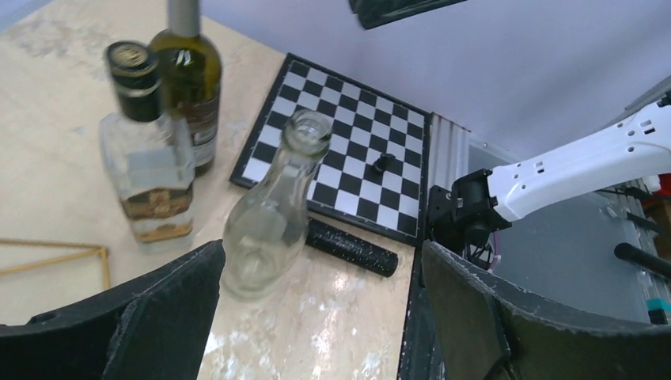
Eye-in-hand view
The fingertips would come level with the bottle at column 267, row 223 after a forward move of 9 cm.
The sideways correction needed to align the end effector with the bottle at column 267, row 223 is 5 cm left.
